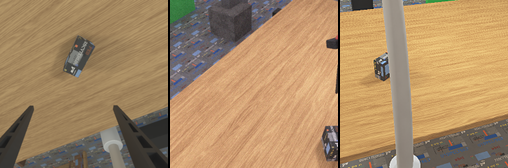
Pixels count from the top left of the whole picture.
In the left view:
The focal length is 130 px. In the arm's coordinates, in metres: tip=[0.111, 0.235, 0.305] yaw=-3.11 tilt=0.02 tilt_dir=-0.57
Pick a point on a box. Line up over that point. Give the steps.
Box: pixel (78, 56)
Spot straight below the gripper: (74, 53)
Offset right in the image ≈ 0.013 m
Offset up in the image ≈ -0.008 m
Image right, in the arm's axes = (cos(yaw), sin(yaw)) = (cos(-3.11), sin(-3.11)) = (-1.000, -0.032)
Image up, in the arm's axes = (-sin(yaw), cos(yaw)) = (0.032, -1.000)
Move = offset right · image right + offset up · image up = 0.013 · (-1.000, -0.032) + (-0.008) · (0.032, -1.000) = (-0.013, 0.008) m
Target = tip + move = (0.111, 0.235) + (-0.013, 0.008) = (0.098, 0.243) m
Length of the move = √((-0.013)² + 0.008²) = 0.015 m
Lined up already (within 0.02 m)? 0.015 < 0.02, so yes
